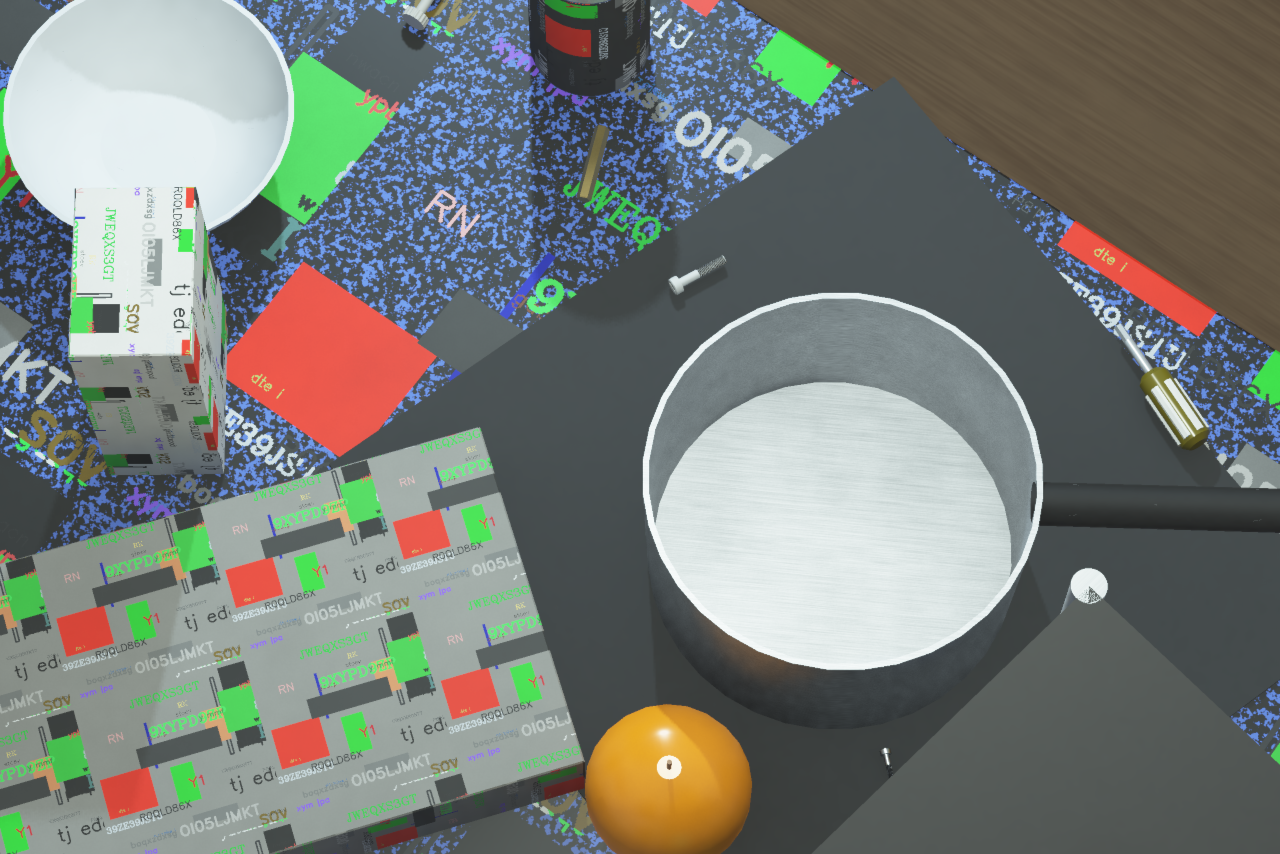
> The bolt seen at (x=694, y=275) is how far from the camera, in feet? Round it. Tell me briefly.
Somewhere near 7 ft.
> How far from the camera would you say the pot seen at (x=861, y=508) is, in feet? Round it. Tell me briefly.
Around 7 ft.
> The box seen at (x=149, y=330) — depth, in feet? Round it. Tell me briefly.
About 7 ft.
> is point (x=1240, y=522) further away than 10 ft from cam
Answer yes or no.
No.
